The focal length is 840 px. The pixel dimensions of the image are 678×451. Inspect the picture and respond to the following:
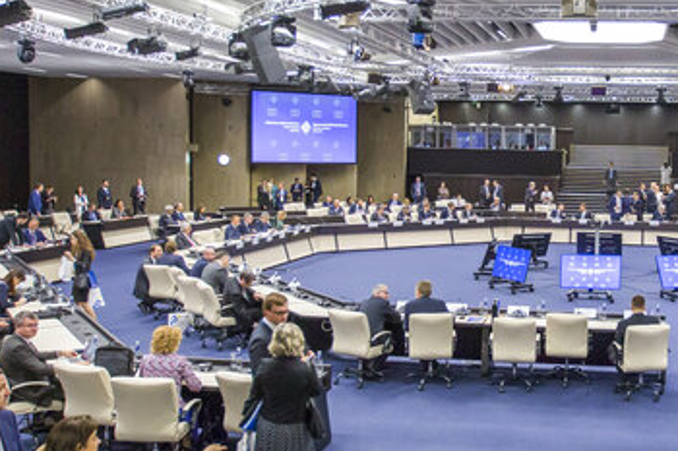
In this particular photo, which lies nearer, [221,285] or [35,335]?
[35,335]

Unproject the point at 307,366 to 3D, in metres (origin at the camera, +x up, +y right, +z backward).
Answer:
(-0.86, -0.18, -5.18)

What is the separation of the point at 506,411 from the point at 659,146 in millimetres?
30388

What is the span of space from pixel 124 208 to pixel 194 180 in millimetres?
2944

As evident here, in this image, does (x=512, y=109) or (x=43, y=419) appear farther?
(x=512, y=109)

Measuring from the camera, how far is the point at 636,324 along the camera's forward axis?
845 cm

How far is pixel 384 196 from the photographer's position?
32923mm

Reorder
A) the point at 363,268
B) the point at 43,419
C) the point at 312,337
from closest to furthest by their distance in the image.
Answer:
the point at 43,419, the point at 312,337, the point at 363,268

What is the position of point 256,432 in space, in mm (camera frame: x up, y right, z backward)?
(-1317, -502, -5445)

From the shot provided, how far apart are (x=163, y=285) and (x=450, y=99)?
2609 centimetres

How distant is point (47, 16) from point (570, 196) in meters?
20.0

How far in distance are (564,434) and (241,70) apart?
1259 cm

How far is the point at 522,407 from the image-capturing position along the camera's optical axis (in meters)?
8.26

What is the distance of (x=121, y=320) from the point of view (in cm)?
1317

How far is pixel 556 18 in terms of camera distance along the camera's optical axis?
15315mm

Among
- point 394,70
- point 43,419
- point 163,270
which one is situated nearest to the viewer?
point 43,419

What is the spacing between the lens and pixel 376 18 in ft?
54.9

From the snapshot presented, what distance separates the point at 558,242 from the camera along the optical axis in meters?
23.2

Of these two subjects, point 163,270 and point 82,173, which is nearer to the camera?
point 163,270

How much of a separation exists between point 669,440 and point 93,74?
2378cm

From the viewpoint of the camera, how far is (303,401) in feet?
17.3

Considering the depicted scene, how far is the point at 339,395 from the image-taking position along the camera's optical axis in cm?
881

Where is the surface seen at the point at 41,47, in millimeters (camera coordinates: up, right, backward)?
(3952, -6486, -20308)
